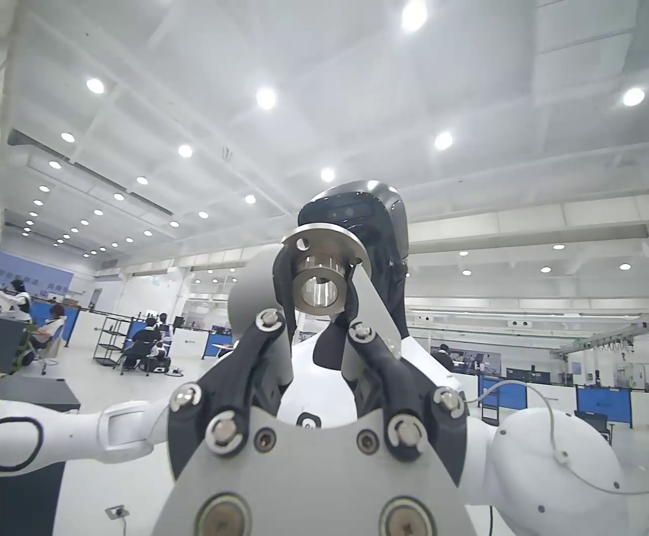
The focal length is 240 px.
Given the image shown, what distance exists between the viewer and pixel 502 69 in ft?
9.911

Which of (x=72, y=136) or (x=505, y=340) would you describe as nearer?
(x=72, y=136)

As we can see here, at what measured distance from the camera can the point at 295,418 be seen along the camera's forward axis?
0.278 m

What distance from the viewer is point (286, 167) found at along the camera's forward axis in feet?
16.688

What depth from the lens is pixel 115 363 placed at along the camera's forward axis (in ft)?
13.989

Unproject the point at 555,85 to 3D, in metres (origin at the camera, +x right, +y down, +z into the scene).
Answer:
(3.357, -2.605, 2.998)

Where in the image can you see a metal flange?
(319, 254)

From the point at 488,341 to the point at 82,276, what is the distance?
470.05 inches

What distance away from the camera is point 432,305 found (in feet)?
24.391

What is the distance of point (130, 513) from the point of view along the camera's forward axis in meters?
1.373

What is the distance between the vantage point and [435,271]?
7.123 meters

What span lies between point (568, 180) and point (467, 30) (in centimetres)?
362.9

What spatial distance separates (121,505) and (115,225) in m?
7.860

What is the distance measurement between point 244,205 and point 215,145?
1796 millimetres

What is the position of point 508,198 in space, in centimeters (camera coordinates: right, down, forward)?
(414.7, -155.8, 503.8)

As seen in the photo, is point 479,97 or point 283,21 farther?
point 479,97

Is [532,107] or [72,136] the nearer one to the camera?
[532,107]

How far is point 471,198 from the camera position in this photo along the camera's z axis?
522.4 centimetres
